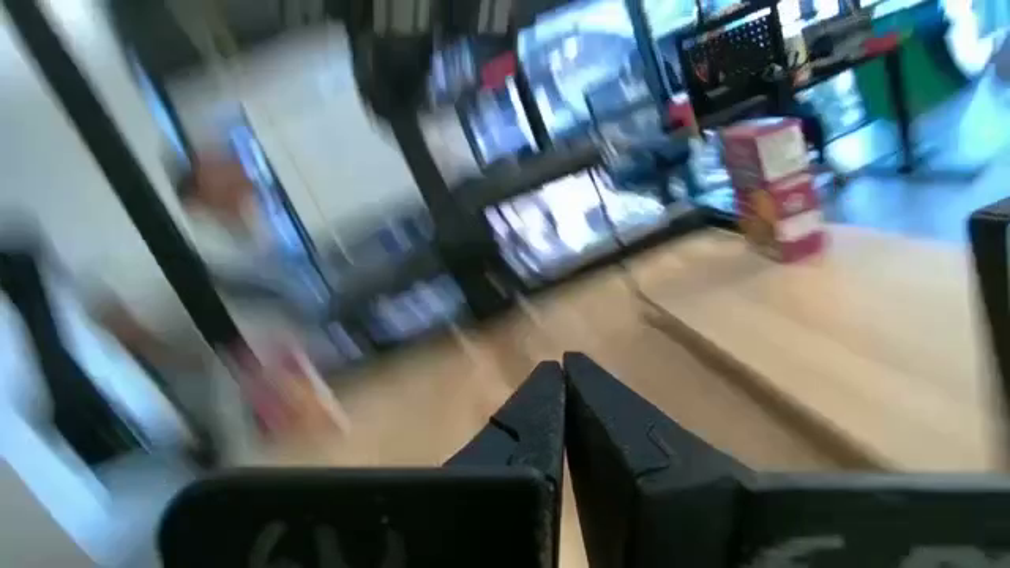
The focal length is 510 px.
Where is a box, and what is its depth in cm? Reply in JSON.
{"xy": [777, 205], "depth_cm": 45.0}
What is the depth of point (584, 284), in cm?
78.1
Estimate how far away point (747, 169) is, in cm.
46.7
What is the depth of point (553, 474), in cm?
6.0
